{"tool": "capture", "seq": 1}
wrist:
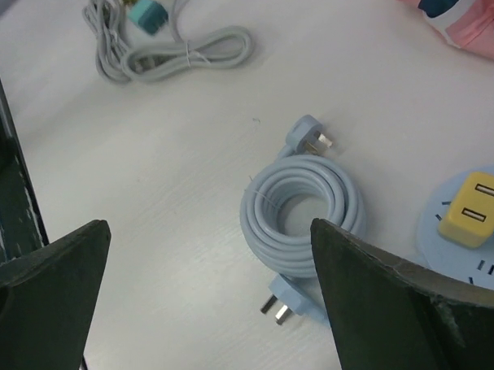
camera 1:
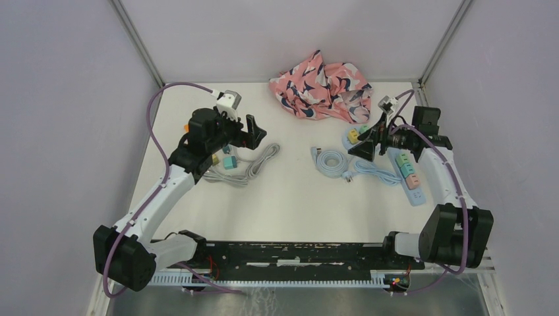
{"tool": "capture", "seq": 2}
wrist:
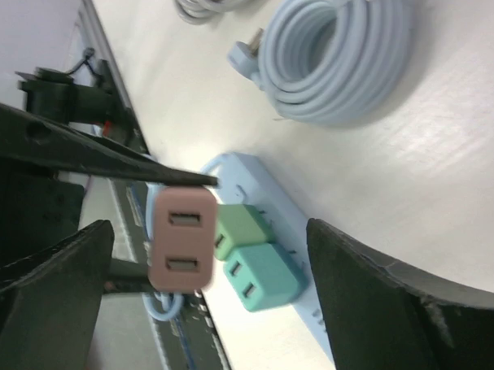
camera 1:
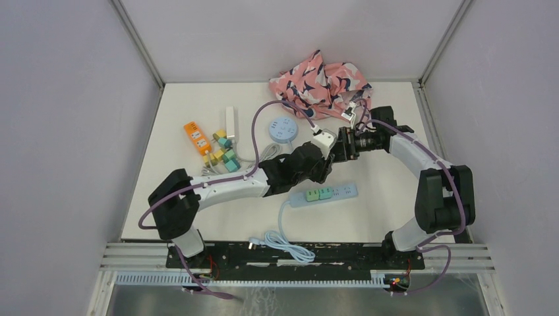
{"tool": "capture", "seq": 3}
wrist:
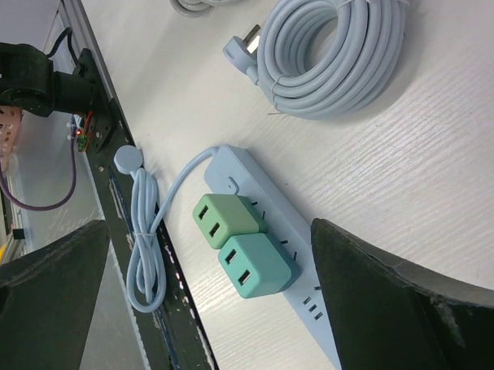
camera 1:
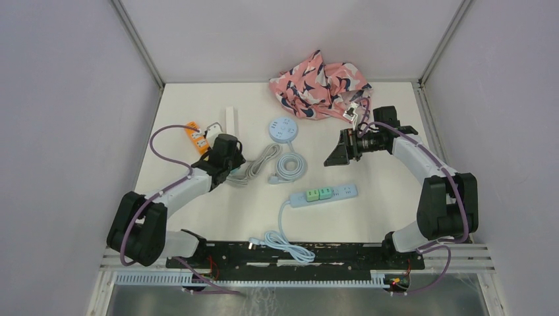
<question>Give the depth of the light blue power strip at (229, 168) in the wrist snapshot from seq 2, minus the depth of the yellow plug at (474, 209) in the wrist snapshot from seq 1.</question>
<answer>10.0 cm</answer>
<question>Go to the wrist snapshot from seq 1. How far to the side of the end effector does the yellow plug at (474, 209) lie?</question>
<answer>16.6 cm right</answer>
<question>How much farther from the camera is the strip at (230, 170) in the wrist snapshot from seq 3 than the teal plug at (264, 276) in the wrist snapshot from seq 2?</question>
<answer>8.5 cm</answer>
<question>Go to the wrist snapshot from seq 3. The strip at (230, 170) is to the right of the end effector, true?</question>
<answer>Yes</answer>
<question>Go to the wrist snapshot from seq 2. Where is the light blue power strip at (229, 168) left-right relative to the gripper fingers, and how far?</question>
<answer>1.8 cm right</answer>
